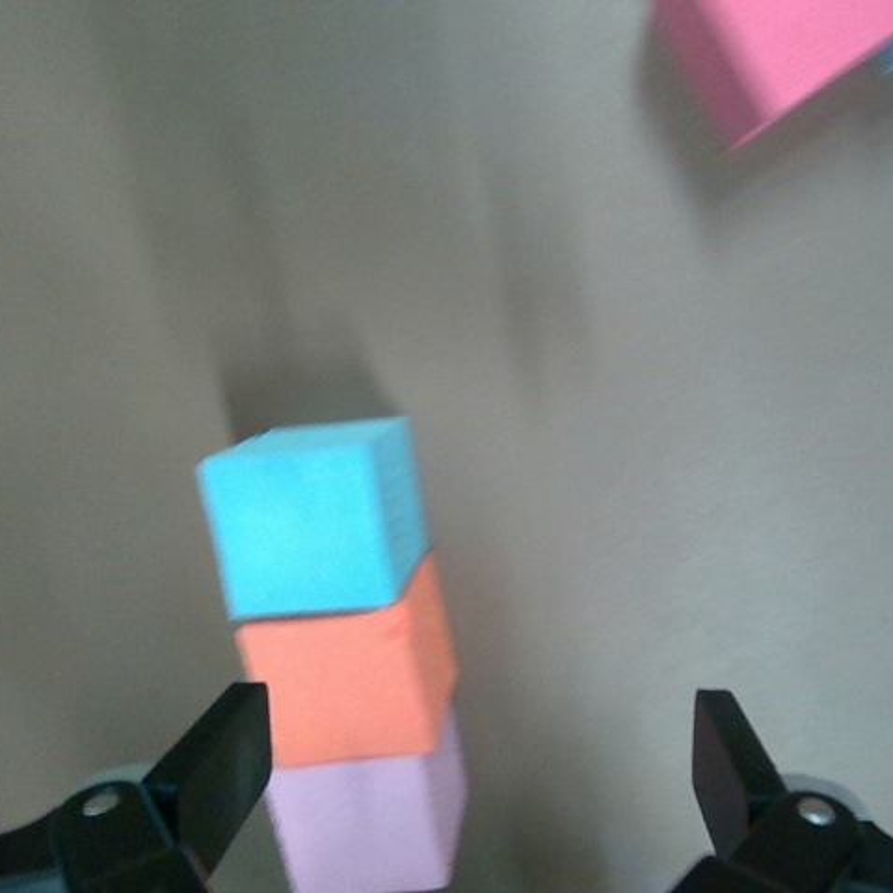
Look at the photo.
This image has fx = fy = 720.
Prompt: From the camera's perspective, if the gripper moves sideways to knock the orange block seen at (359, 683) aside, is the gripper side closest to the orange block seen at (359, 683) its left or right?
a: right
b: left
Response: b

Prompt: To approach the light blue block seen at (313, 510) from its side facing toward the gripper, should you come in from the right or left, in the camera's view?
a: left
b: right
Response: b

